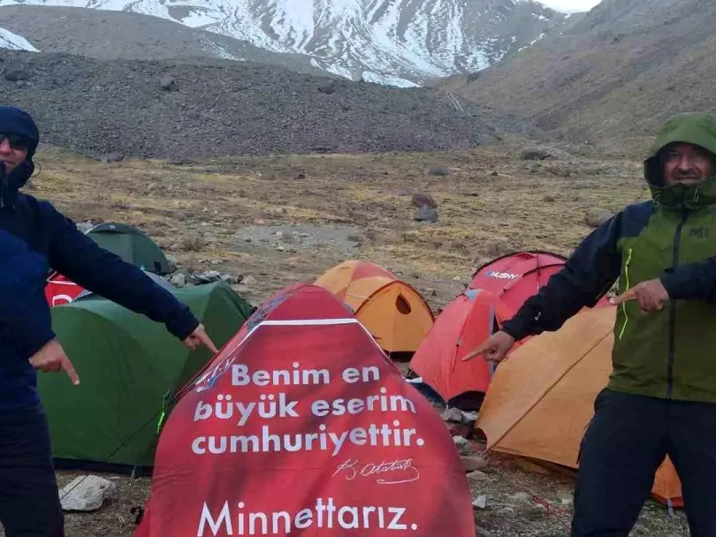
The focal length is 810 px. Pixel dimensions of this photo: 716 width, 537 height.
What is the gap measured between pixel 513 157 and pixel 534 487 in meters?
34.2

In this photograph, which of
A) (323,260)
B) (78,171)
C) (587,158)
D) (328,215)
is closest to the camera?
(323,260)

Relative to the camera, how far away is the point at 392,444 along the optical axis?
2953mm

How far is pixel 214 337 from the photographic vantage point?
6.60 m

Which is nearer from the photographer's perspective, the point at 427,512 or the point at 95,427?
the point at 427,512

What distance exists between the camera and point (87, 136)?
35.5 m

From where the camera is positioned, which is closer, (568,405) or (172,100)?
(568,405)

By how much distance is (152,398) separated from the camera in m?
5.67

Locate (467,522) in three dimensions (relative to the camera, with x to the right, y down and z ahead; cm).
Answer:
(39, 90, 289)

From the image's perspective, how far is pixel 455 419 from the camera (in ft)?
22.1

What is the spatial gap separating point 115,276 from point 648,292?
84.1 inches

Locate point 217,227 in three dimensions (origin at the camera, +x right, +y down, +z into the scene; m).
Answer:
(-3.44, -1.01, 19.78)

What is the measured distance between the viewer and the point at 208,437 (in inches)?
116

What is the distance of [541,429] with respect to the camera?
5742mm

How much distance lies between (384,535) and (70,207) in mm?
19189

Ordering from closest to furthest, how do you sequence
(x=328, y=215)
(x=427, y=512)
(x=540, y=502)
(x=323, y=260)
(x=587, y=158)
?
(x=427, y=512) < (x=540, y=502) < (x=323, y=260) < (x=328, y=215) < (x=587, y=158)

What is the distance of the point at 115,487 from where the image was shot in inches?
210

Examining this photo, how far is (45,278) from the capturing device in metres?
3.16

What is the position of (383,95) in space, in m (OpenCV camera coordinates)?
(1.43, -9.86, 46.27)

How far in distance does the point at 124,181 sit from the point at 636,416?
25661mm

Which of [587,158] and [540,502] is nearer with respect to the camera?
[540,502]

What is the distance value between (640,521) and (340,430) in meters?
2.98

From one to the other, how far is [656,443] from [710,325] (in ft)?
1.65
